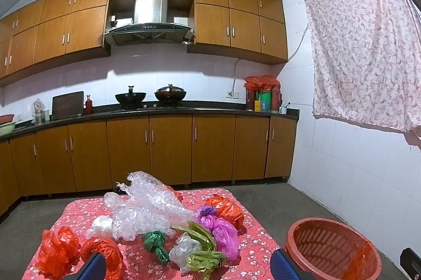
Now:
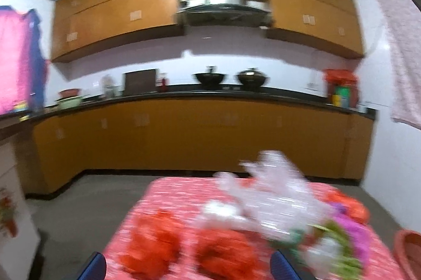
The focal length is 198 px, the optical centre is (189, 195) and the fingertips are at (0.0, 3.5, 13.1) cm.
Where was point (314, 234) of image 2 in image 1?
[175, 234]
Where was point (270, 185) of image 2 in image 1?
[136, 200]
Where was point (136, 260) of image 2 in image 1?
[44, 265]
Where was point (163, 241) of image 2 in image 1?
[61, 249]
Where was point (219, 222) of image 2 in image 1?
[103, 232]
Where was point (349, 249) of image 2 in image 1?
[211, 244]
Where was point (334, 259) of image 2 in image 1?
[189, 253]
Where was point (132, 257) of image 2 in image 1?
[42, 262]
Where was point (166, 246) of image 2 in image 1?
[63, 252]
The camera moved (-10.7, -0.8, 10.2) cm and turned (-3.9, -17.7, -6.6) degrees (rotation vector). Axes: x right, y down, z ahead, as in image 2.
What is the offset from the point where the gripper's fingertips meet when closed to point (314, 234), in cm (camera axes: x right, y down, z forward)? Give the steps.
Same point in image 1: (175, 234)
Lens distortion: too large to triangulate
Depth by eye ≈ 24.3 cm
Right of the camera ≈ 18.4 cm
Down from the camera ≈ 5.7 cm
Offset = (right, down, depth) - fingertips = (18.4, 5.7, 24.3) - (0.0, 3.5, 13.1) = (18.4, 2.2, 11.2) cm
Between the fingers? no
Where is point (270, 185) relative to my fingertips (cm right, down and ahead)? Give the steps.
Same point in image 1: (136, 200)
Lens distortion: too large to triangulate
Depth by eye ≈ 28.8 cm
Right of the camera ≈ 12.7 cm
Down from the camera ≈ -1.5 cm
Offset = (right, down, depth) - fingertips = (12.7, -1.5, 28.8) - (0.0, 3.5, 13.1) = (12.7, -5.0, 15.7) cm
Between the fingers? no
